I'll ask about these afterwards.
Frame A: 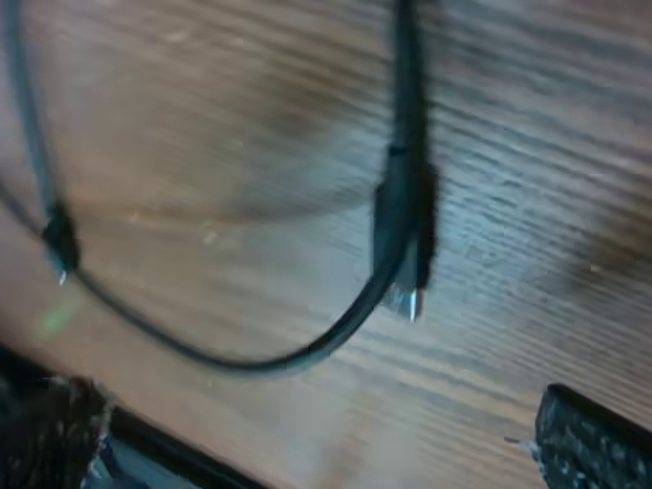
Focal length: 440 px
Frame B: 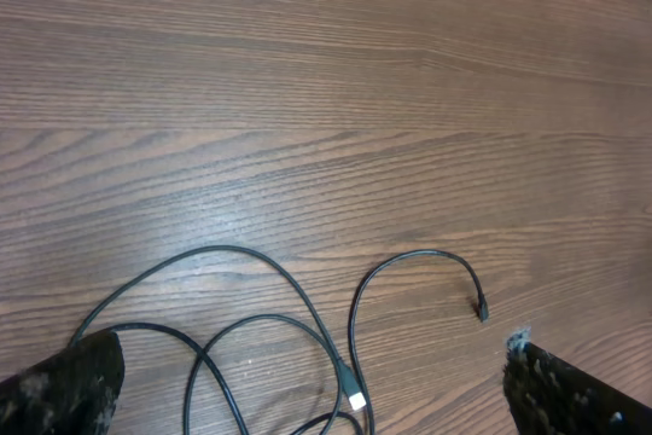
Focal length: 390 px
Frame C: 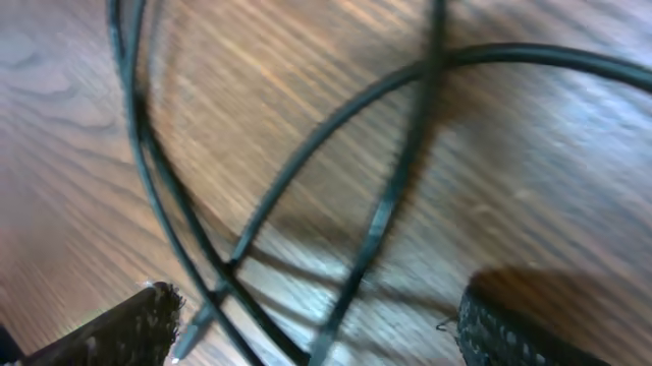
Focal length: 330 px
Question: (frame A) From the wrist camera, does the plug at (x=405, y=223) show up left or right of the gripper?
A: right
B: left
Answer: A

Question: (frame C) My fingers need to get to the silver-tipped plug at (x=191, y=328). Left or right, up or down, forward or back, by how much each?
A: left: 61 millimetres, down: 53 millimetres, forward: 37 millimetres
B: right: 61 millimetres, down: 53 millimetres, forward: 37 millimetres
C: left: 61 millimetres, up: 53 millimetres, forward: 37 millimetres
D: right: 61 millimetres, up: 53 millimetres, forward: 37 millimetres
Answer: A

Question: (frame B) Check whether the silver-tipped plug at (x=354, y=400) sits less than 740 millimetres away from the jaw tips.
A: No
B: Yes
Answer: B

